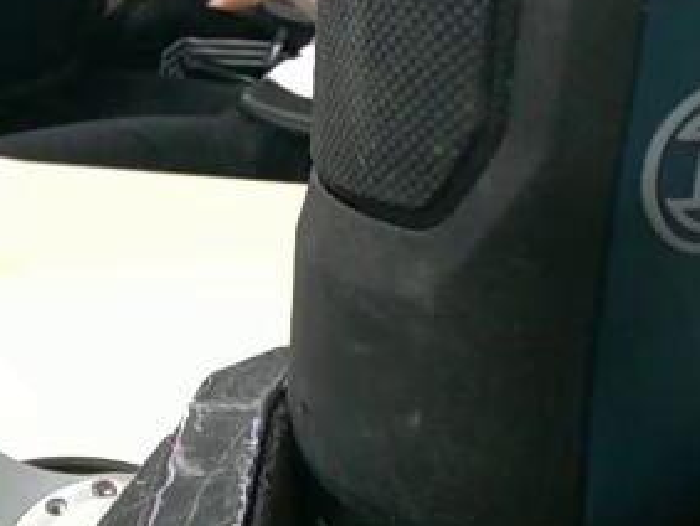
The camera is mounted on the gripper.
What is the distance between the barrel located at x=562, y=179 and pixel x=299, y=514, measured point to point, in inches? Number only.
1.4
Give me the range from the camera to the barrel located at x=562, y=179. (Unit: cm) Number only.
5.9
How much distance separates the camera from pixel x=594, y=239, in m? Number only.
0.060
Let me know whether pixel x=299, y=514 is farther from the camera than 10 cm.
no
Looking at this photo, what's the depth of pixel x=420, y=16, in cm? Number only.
6.1
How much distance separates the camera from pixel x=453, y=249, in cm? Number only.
6.2
